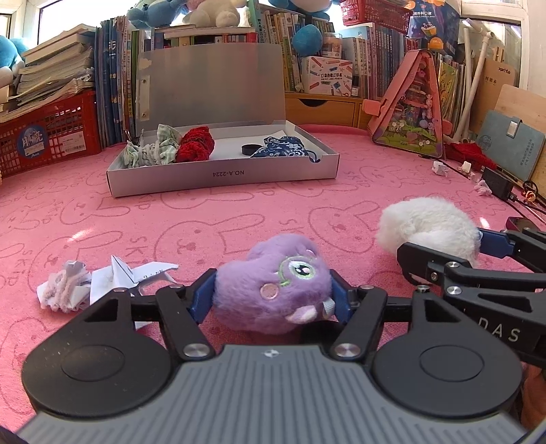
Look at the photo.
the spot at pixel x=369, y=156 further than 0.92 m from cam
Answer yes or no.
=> No.
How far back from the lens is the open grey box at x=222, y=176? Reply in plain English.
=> 0.296 m, roughly.
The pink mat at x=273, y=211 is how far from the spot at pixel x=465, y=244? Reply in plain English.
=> It comes to 0.180 m.
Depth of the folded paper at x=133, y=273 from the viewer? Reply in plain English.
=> Close to 0.137 m.
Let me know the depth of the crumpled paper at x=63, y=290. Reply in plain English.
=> It's roughly 0.132 m from the lens.
